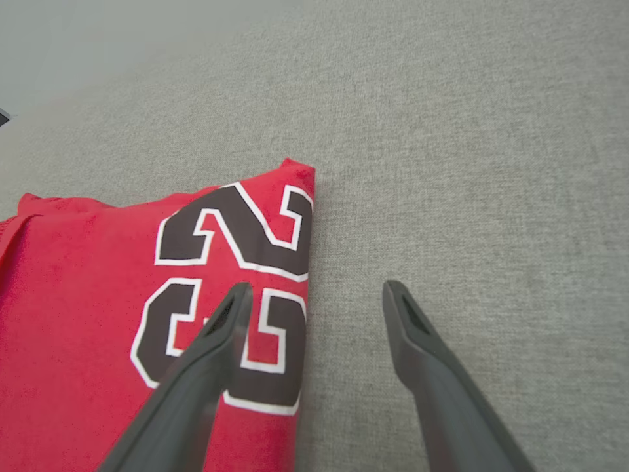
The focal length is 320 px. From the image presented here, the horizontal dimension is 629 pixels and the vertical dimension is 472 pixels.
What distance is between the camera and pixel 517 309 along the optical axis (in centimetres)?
11.4

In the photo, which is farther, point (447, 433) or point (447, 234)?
point (447, 234)

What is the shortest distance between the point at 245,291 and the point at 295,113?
0.148 meters

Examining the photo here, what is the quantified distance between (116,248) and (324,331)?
0.111m

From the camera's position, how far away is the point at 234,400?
10.5 centimetres

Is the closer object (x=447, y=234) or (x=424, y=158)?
(x=447, y=234)

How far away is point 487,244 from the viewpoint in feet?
0.420

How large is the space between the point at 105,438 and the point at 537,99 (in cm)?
24.2

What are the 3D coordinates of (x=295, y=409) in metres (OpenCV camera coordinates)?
(-0.007, 0.062, 0.110)

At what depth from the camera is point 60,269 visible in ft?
0.551

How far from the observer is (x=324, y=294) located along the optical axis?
14.1 centimetres

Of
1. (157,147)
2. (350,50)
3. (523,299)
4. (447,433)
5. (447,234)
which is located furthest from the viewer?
(157,147)

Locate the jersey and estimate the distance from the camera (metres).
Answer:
[90,308], 0.151 metres

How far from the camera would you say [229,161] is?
0.210m

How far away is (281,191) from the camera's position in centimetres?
14.2

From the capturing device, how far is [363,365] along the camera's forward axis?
0.122 meters

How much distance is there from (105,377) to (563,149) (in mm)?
219

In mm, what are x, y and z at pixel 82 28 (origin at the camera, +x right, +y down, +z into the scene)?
(-452, -405, 640)
